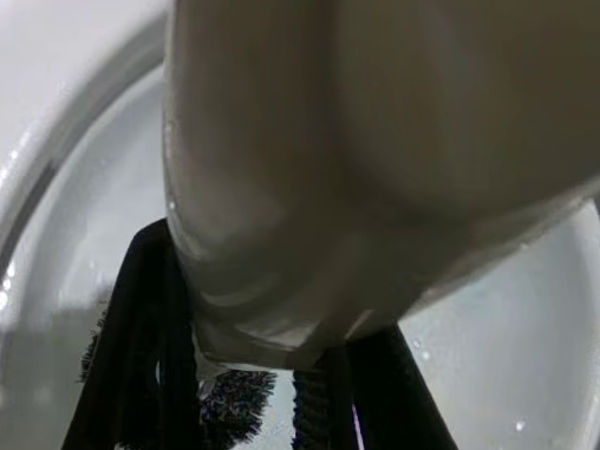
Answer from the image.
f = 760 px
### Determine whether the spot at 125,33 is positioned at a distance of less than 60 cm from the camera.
yes

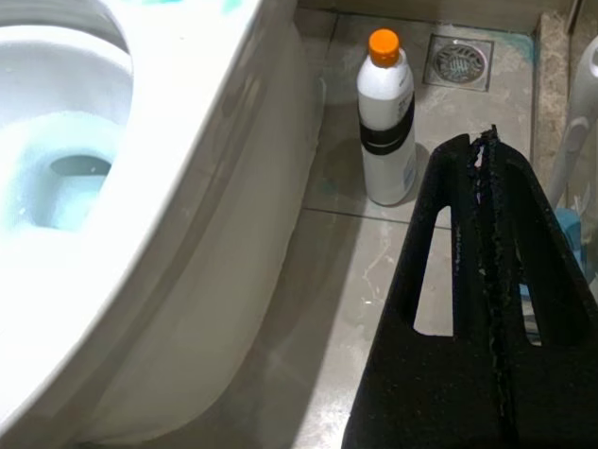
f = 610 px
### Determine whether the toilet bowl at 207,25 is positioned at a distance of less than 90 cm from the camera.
yes

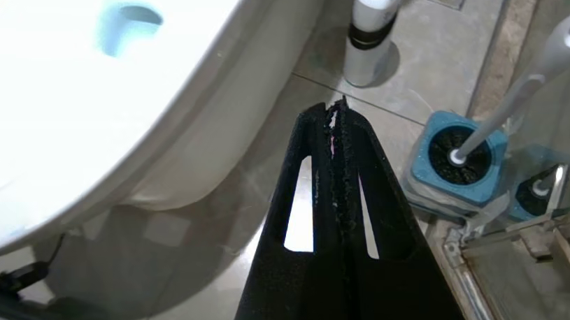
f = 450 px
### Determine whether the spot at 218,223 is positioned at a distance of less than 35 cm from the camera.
no

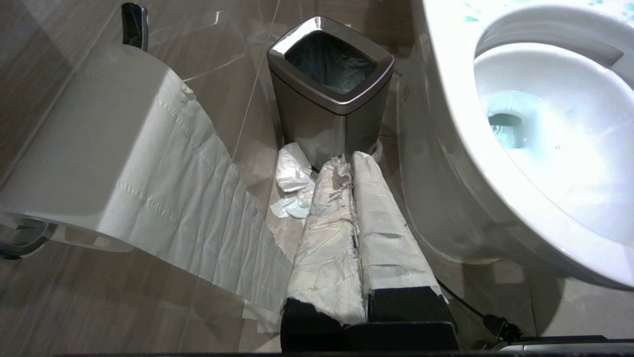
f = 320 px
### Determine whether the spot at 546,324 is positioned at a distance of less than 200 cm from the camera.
yes

